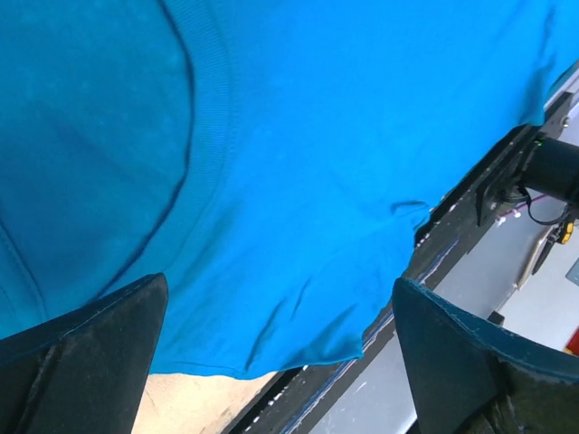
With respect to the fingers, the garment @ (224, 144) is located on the left.
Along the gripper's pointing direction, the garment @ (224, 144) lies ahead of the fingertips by 0.06m.
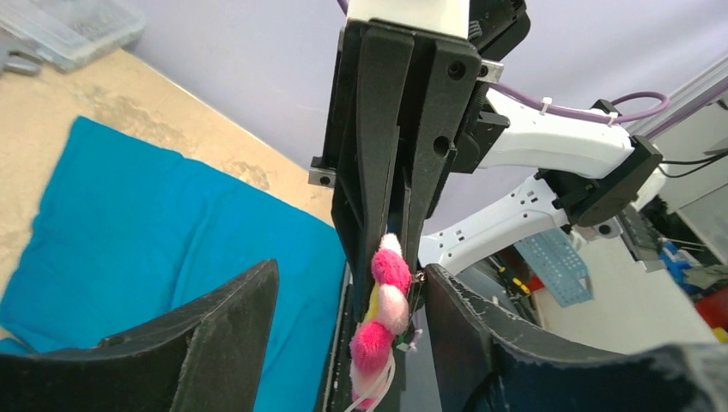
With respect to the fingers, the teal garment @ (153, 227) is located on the left.
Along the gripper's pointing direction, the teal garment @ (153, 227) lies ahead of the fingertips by 0.21m.
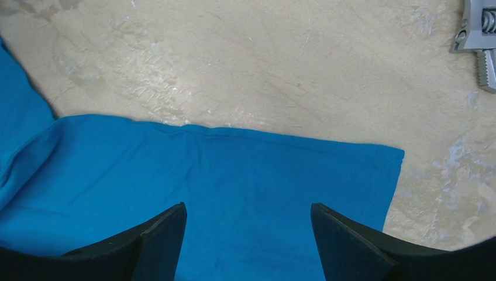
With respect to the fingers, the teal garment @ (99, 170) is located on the left.
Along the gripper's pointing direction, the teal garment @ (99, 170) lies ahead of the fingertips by 0.07m.
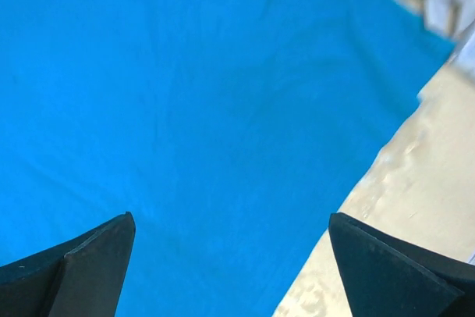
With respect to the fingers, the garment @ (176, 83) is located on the left.
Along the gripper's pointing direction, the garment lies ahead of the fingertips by 0.19m.
